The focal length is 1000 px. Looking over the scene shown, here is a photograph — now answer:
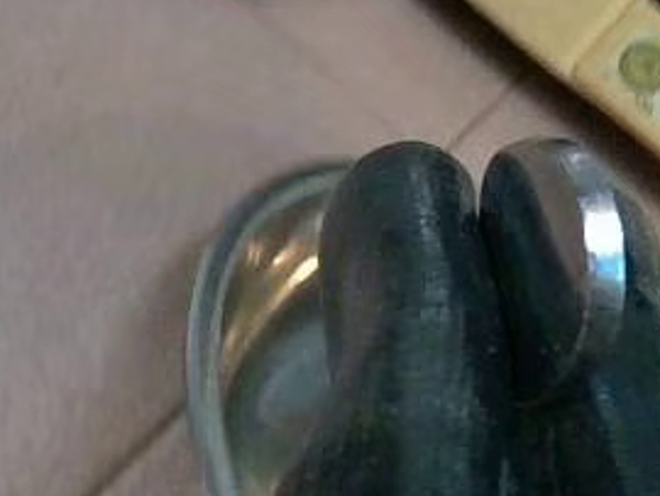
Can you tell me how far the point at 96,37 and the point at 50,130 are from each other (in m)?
0.04

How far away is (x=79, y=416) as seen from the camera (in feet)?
0.54

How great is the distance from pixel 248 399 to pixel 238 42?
0.405 ft

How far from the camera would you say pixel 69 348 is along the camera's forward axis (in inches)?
6.84

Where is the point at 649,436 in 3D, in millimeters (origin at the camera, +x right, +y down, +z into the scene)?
(20, 12, 62)

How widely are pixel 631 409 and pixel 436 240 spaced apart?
0.075ft

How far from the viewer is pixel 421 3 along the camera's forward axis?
0.38 metres

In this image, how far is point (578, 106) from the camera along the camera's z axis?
406mm

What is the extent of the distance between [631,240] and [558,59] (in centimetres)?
30.0

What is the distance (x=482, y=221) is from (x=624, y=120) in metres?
0.29

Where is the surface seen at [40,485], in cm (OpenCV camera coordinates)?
(-4.3, 3.5, 15.4)

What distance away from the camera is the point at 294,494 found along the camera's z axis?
64 millimetres

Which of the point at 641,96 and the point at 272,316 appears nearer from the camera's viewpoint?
the point at 272,316

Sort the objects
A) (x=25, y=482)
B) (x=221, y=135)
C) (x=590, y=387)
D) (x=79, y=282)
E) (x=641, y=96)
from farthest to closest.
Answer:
(x=641, y=96), (x=221, y=135), (x=79, y=282), (x=25, y=482), (x=590, y=387)

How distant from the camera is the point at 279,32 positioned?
29.8 centimetres

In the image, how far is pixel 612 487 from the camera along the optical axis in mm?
61

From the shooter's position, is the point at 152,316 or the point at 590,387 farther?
the point at 152,316

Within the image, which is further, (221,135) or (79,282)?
(221,135)

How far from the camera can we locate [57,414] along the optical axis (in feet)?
0.54

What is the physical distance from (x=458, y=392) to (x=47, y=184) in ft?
0.48

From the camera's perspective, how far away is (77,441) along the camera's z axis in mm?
163

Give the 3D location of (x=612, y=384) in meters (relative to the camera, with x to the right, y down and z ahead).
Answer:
(0.019, 0.009, 0.065)

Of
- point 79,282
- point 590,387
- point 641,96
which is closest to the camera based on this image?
point 590,387
